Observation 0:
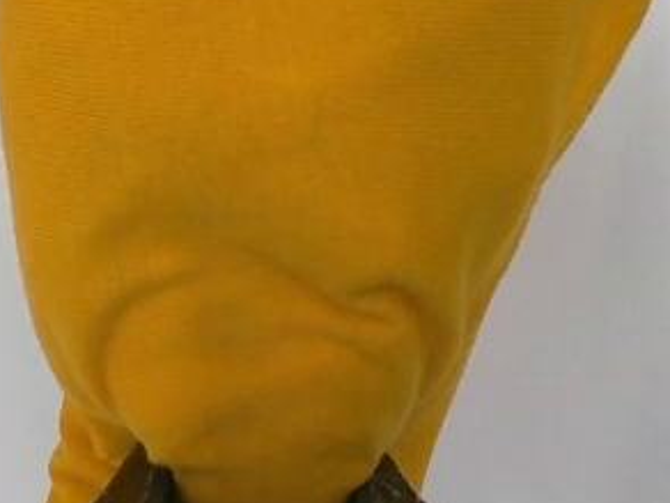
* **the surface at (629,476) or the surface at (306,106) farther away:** surface at (629,476)
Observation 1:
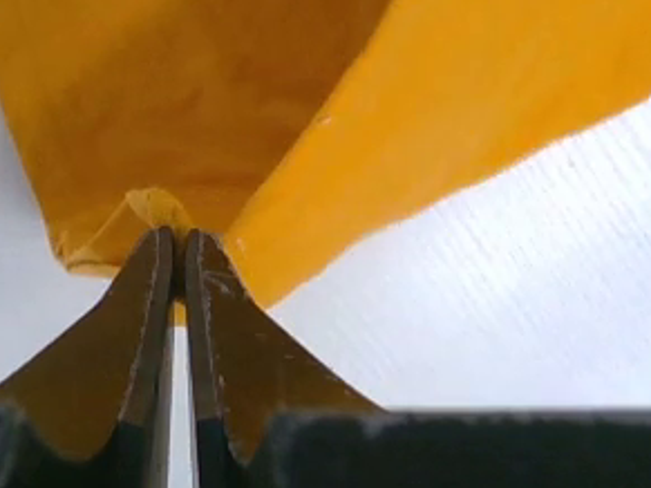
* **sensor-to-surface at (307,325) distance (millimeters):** 393
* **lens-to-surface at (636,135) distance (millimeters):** 384
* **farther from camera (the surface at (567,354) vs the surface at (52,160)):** surface at (567,354)
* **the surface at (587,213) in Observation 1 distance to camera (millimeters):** 392
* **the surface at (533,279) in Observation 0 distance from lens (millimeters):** 304
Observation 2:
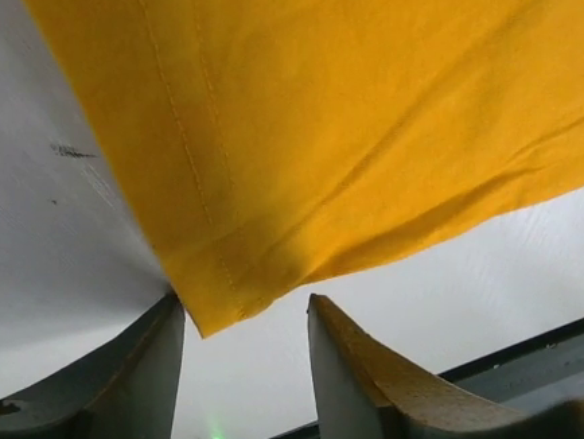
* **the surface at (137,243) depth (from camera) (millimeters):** 122
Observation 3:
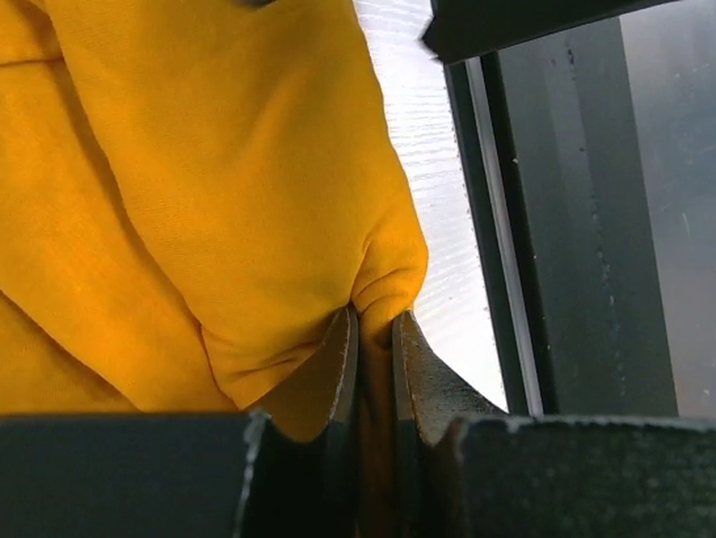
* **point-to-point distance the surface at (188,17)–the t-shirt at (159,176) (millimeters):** 37
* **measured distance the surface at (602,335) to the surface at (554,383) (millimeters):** 54
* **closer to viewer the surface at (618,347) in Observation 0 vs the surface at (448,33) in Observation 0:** surface at (448,33) in Observation 0
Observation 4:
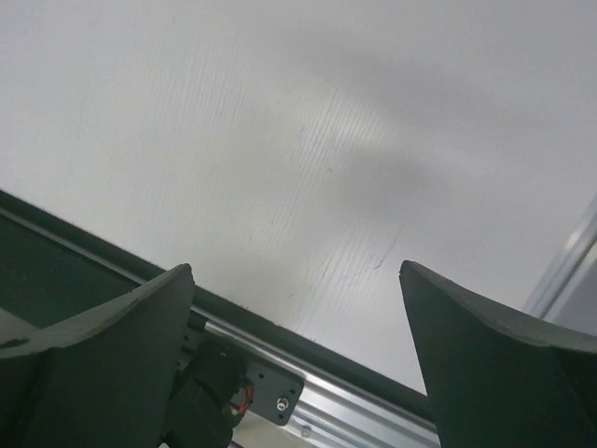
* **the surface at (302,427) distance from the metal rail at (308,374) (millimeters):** 74
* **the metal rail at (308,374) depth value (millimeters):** 419
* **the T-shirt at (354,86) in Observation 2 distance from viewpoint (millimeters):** 99
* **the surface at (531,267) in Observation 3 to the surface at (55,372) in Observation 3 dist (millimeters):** 208
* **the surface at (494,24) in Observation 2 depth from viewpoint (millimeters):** 99
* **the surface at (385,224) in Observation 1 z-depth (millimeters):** 368
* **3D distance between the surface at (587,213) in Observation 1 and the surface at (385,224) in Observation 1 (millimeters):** 88
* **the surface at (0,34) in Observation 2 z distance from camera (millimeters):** 73
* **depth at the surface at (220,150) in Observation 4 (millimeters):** 375
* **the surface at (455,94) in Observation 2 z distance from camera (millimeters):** 110
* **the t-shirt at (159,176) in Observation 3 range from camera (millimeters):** 123
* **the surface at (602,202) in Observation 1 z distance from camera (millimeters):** 391
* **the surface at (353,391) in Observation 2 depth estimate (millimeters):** 84
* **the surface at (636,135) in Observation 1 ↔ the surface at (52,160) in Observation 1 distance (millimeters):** 240
